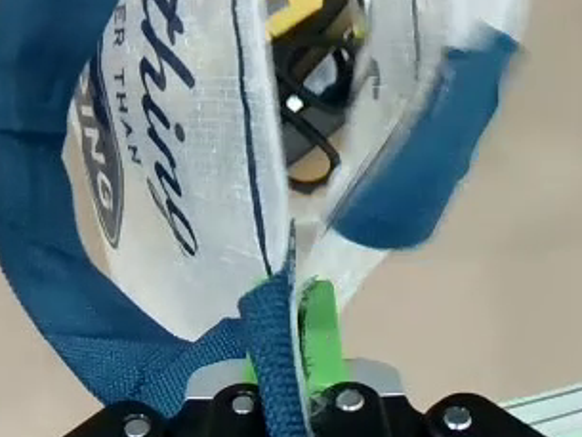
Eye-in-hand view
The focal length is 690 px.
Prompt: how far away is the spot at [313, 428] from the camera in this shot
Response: 4.5 inches, roughly.

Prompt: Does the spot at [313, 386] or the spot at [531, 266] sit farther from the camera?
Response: The spot at [531, 266] is more distant.

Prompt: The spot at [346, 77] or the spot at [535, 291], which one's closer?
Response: the spot at [346, 77]

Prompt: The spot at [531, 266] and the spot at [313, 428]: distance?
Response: About 15.3 inches, straight-line.

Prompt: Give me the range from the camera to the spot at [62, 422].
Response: The camera is 16.8 inches from the spot at [62, 422].

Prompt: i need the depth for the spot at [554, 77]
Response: That's 16.7 inches.

